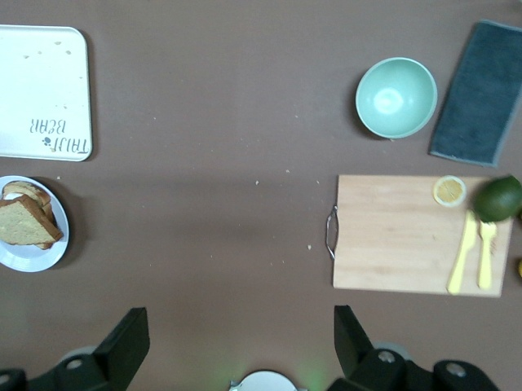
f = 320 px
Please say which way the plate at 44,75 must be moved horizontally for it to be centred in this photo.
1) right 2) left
1

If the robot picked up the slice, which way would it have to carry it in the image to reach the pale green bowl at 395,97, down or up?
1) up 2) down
1

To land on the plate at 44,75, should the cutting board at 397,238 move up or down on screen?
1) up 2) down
1

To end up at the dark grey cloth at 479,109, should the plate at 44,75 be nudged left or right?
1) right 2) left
1

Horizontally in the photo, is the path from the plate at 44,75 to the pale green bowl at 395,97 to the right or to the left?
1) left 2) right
2

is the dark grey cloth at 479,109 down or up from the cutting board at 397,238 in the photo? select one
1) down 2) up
2

